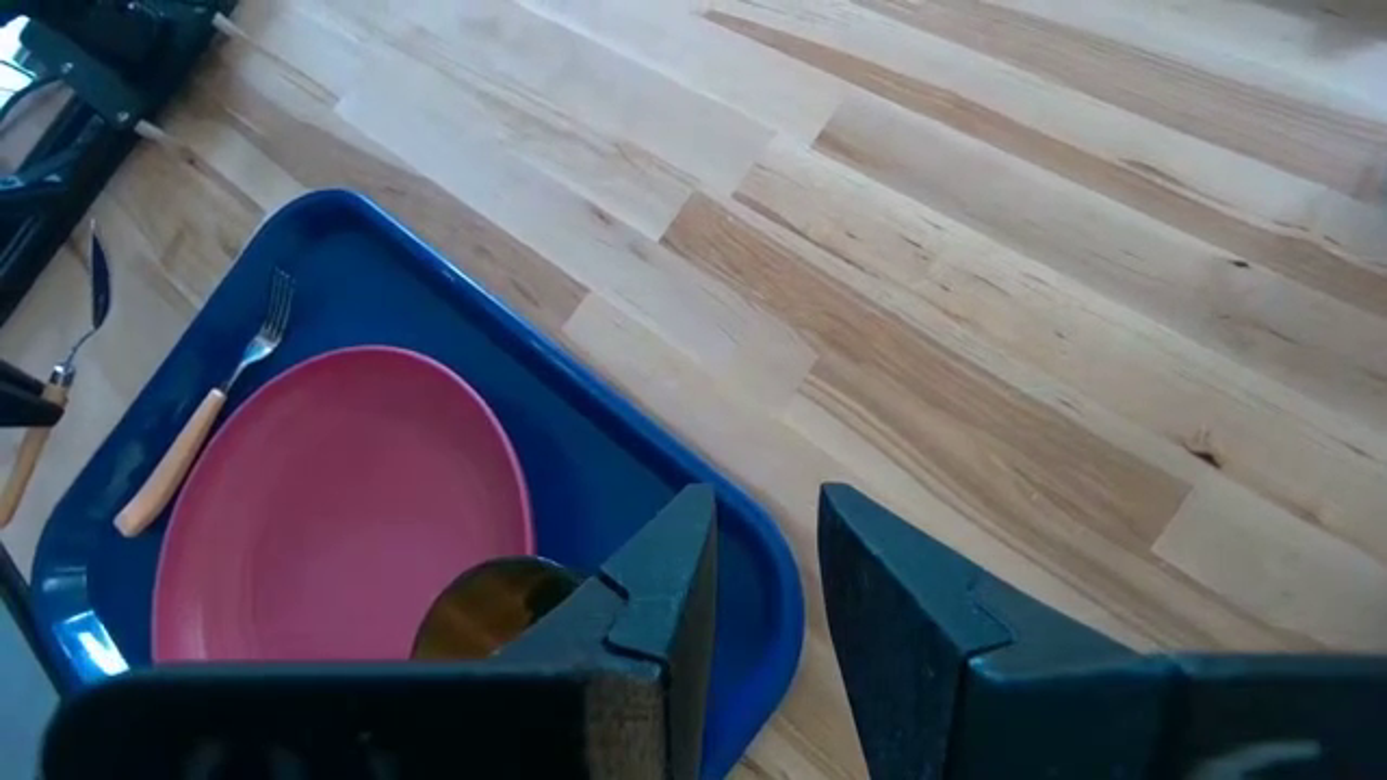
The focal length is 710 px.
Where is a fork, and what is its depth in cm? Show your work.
Position in the image: (146, 505)
Opposite edges: (129, 536), (291, 284)
Apparent size = √((291 − 129)² + (536 − 284)²) = 300 px
Actual size ≈ 20.0 cm
Distance from the camera = focal length × actual size / apparent size = 710 × 20.0 / 300 = 47.3 cm
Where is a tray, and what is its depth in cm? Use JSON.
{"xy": [382, 293], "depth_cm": 46.8}
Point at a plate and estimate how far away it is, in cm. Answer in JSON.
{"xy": [354, 497], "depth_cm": 43.0}
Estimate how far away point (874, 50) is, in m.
0.393
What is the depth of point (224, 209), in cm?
54.1
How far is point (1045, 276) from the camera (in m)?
0.334
